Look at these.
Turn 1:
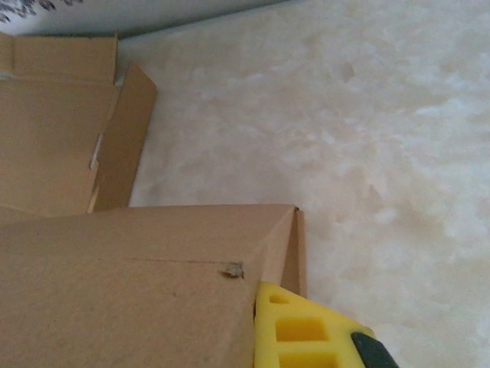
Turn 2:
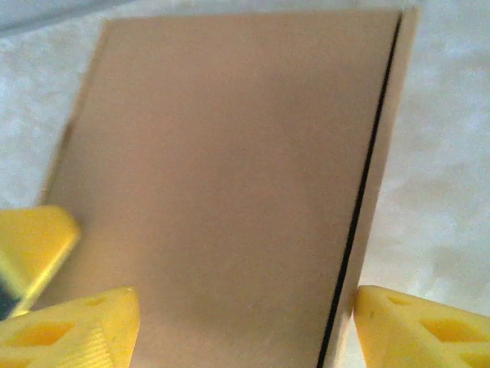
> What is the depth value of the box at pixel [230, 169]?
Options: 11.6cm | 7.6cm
11.6cm
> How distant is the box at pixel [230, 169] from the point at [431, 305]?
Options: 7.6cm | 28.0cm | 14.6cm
7.6cm
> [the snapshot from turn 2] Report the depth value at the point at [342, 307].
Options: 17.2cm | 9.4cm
9.4cm
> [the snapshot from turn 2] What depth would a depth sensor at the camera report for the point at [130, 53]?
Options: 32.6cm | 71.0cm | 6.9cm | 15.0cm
15.0cm
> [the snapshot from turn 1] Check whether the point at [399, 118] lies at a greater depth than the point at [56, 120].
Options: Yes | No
No
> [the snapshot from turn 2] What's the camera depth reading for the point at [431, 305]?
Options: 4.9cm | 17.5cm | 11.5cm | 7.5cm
7.5cm
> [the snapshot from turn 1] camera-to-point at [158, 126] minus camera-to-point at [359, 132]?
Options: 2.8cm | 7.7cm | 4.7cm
4.7cm
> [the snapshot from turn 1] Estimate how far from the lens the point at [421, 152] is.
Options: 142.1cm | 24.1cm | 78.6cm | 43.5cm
24.1cm
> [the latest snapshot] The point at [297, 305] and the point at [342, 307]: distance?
1.4cm
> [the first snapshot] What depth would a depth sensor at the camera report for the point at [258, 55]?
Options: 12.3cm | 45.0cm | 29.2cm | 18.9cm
29.2cm
